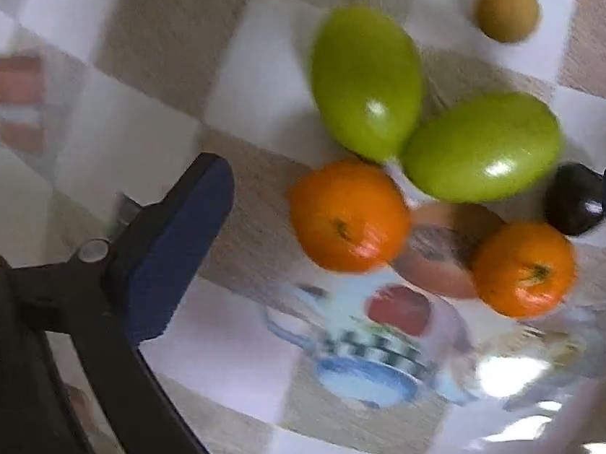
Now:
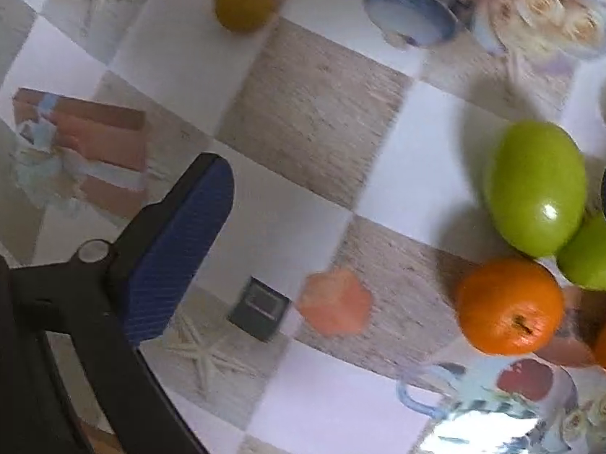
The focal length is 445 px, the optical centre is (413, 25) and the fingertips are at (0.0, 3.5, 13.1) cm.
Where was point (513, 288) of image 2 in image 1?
[332, 191]
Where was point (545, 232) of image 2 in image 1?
[372, 130]
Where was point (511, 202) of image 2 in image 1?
[331, 97]
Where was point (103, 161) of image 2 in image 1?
[13, 104]
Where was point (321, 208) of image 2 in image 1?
[174, 120]
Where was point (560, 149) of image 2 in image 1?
[384, 38]
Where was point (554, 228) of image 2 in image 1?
[382, 125]
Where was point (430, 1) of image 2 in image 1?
out of view
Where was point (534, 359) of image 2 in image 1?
[404, 285]
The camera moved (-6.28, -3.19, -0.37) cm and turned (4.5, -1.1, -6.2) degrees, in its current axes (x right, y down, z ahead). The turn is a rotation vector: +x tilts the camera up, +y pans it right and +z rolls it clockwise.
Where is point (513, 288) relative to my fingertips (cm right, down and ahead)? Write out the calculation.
Same point in image 1: (332, 191)
Lens distortion: too large to triangulate
Depth by eye ≈ 13.0 cm
Right of the camera ≈ 3.4 cm
Down from the camera ≈ 9.0 cm
Offset = (right, down, depth) - fingertips = (3.4, 9.0, 13.0) - (0.0, 3.5, 13.1) = (3.4, 5.5, -0.1) cm
Between the fingers? no
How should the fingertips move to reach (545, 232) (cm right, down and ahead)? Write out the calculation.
Same point in image 1: (372, 130)
Lens distortion: too large to triangulate
Depth by eye ≈ 14.0 cm
Right of the camera ≈ 4.7 cm
Down from the camera ≈ 7.3 cm
Offset = (right, down, depth) - fingertips = (4.7, 7.3, 14.0) - (0.0, 3.5, 13.1) = (4.7, 3.8, 0.9) cm
Between the fingers? no
